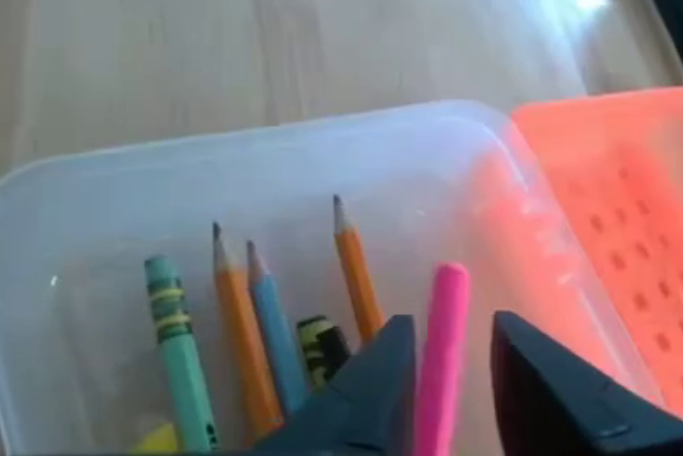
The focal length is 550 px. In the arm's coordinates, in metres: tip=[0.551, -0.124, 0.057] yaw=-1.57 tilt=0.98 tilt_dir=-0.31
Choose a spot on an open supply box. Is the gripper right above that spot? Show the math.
Open supply box: pixel (52, 214)
Spot straight below the gripper: (361, 397)
Offset right in the image ≈ -0.082 m
Offset up in the image ≈ 0.032 m
Image right, in the arm's axes = (cos(yaw), sin(yaw)) = (cos(-1.57), sin(-1.57)) = (0.001, -1.000)
Image up, in the arm's axes = (-sin(yaw), cos(yaw)) = (1.000, 0.001)
Move = offset right · image right + offset up · image up = -0.082 · (0.001, -1.000) + 0.032 · (1.000, 0.001) = (0.032, 0.082) m
Target = tip + move = (0.551, -0.124) + (0.032, 0.082) = (0.583, -0.042) m
Length of the move = √(0.032² + 0.082²) = 0.088 m
Lined up (within 0.02 m)? 0.088 ≥ 0.02, so no
